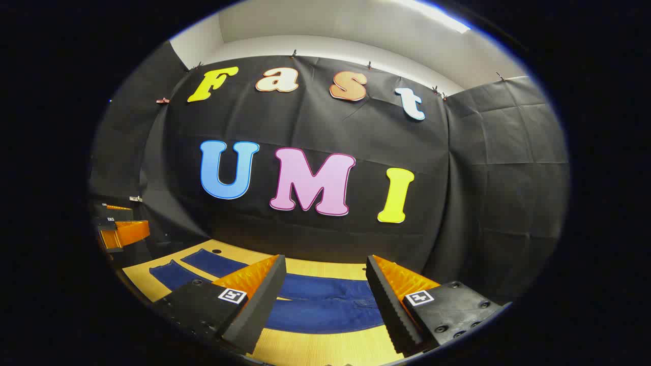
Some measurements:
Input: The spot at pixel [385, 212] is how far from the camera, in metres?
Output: Roughly 0.769 m
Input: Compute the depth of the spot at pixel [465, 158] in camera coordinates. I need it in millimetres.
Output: Roughly 722 mm
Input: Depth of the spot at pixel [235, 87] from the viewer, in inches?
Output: Roughly 25.6 in
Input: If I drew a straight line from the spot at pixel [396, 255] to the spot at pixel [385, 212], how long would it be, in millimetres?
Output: Roughly 326 mm
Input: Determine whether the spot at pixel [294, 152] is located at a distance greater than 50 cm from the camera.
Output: Yes
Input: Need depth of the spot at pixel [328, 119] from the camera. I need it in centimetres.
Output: Roughly 73.6 cm
